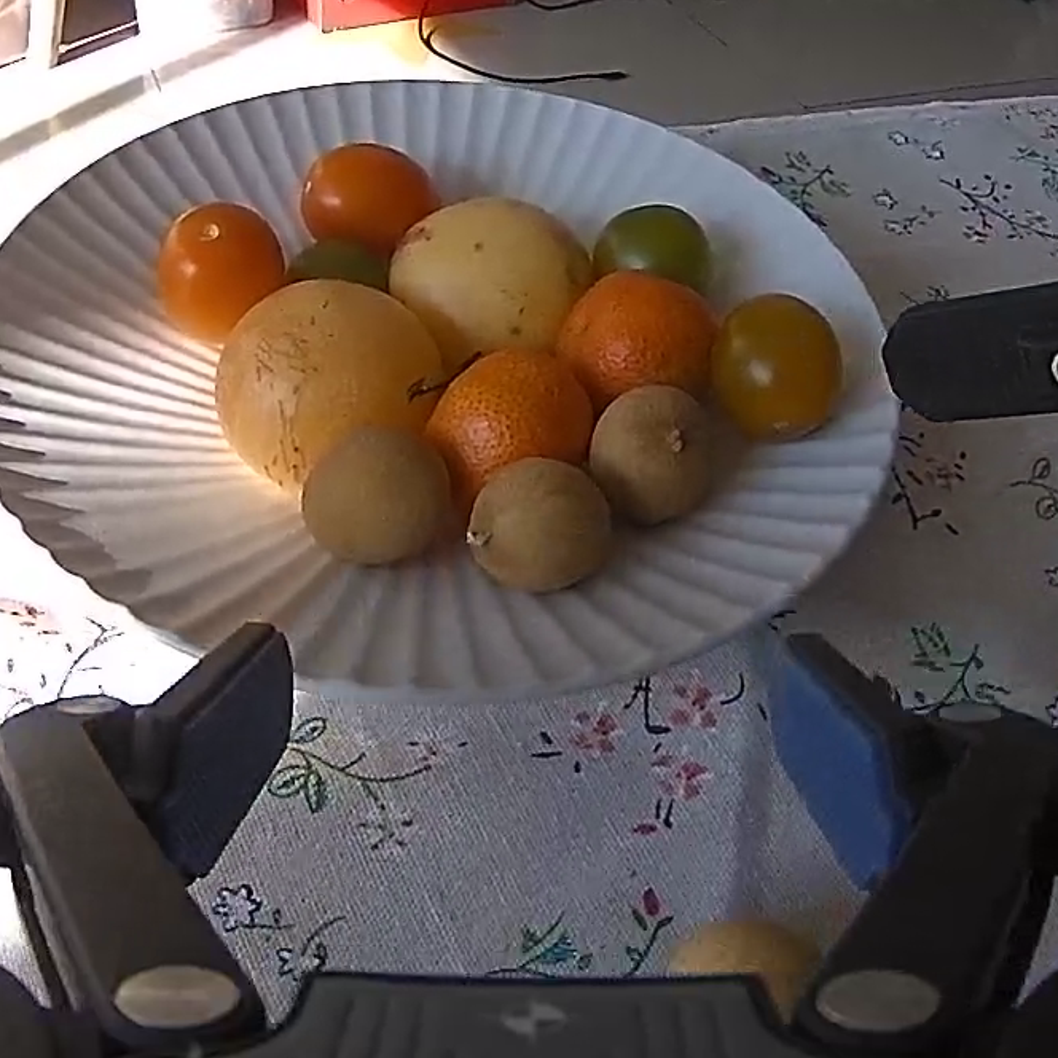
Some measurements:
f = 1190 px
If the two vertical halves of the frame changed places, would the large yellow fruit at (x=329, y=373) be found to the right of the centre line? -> yes
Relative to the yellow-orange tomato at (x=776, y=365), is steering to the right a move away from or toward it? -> toward
